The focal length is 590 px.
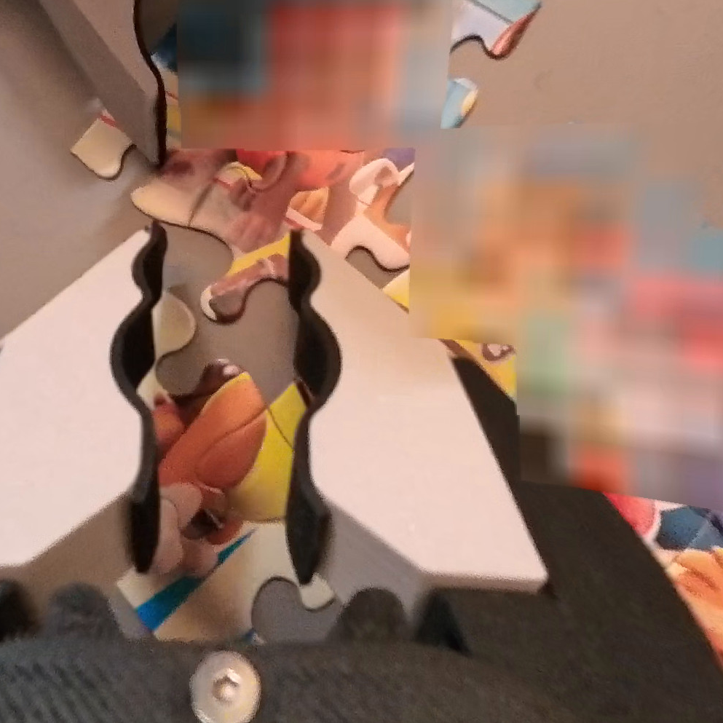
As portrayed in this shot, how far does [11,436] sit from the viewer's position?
0.234 ft

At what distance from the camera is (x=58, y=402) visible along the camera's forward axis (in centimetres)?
7.7

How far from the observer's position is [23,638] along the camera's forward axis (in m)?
0.06

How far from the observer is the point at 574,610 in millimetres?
70

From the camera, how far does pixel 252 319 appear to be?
15.7 centimetres

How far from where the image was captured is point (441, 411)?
89mm

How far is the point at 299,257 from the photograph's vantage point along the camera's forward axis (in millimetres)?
122

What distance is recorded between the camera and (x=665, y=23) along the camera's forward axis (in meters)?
0.18

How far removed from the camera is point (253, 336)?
0.514 feet
